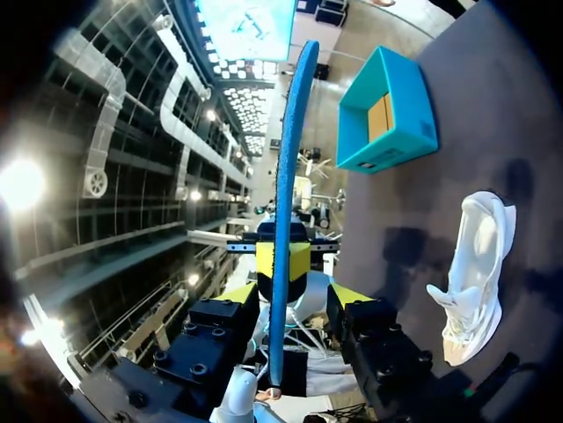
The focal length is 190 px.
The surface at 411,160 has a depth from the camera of 0.43 m.
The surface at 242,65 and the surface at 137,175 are 5.11 m apart.
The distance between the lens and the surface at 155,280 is 4.45 m.
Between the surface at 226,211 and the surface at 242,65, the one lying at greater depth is the surface at 226,211.
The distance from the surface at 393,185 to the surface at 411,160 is 0.11 m.
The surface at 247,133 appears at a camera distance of 6.91 m.
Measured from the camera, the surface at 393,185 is 0.51 m away.
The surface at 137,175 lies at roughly 3.72 m from the camera.
